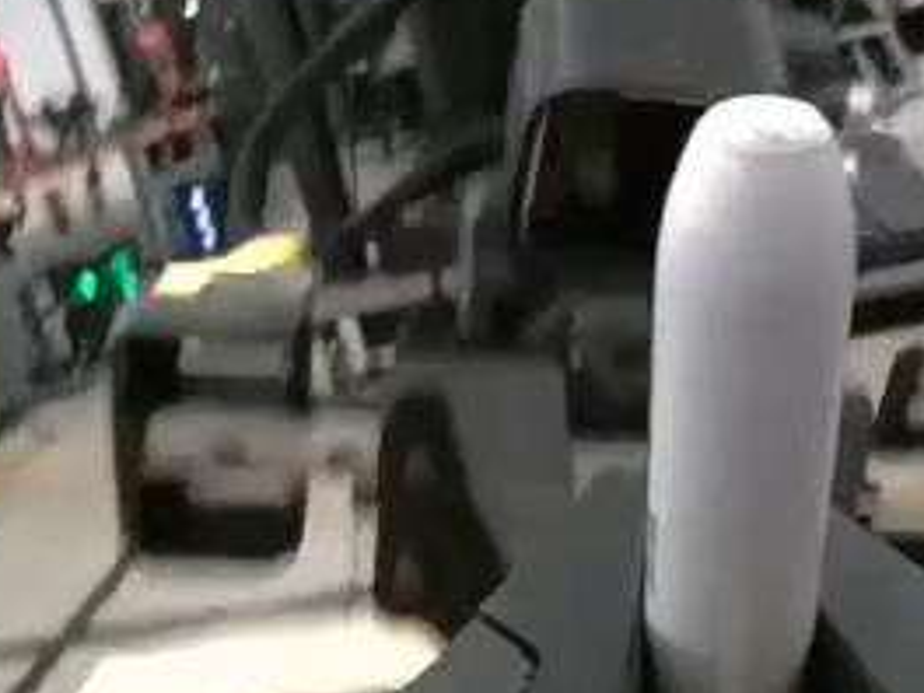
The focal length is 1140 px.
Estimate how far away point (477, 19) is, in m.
0.251
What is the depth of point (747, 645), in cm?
7.2
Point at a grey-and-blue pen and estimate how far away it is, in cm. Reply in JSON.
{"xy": [740, 425], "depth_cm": 6.8}
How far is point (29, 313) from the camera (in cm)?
443.9
